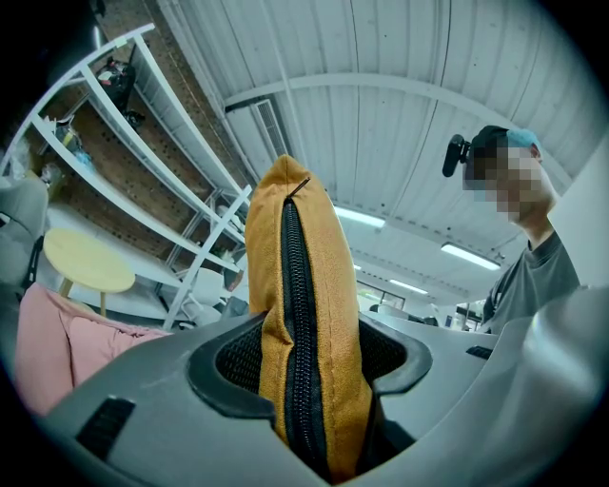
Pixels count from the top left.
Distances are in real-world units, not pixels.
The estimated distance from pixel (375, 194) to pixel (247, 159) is 2.19 meters.
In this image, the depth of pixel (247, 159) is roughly 2.13 meters.
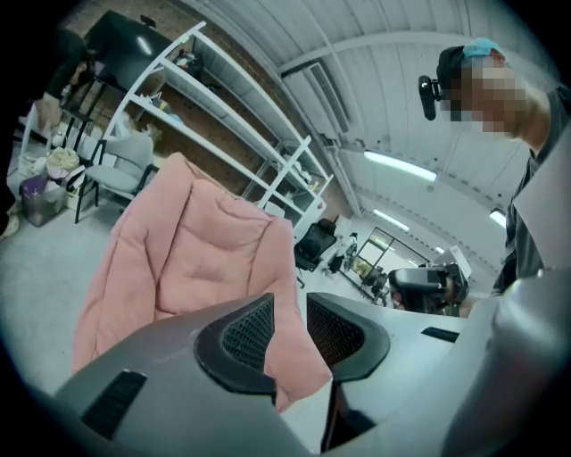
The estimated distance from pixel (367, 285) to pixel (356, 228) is 2.53 meters.
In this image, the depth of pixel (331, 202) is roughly 4.38 meters.
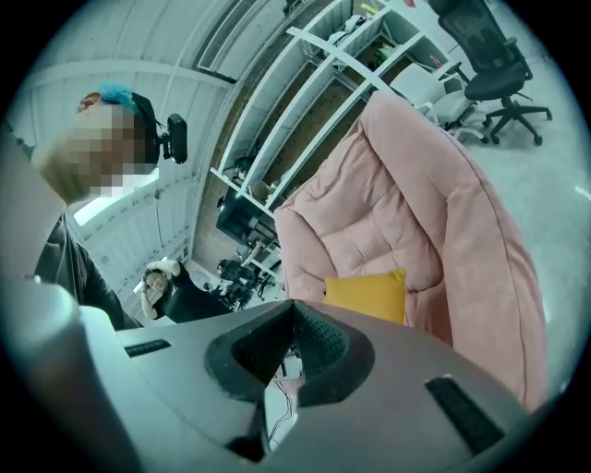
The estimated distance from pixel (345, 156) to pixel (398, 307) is 0.42 meters.
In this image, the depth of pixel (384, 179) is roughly 0.35 meters.
